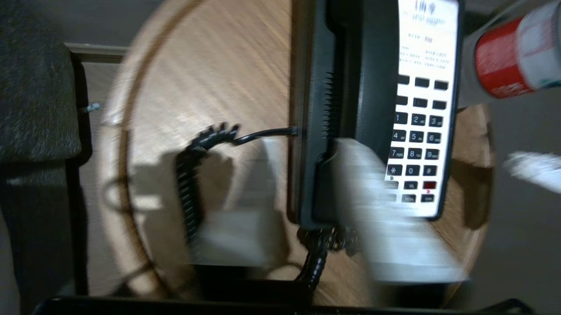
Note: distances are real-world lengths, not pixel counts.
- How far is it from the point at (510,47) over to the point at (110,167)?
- 31.9 cm
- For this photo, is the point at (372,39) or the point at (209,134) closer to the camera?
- The point at (372,39)
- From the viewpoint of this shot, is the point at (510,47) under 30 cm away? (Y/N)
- Y
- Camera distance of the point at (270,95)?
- 25.7 cm
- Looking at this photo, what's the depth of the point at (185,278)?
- 22.9 cm
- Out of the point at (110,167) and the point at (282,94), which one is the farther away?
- The point at (282,94)
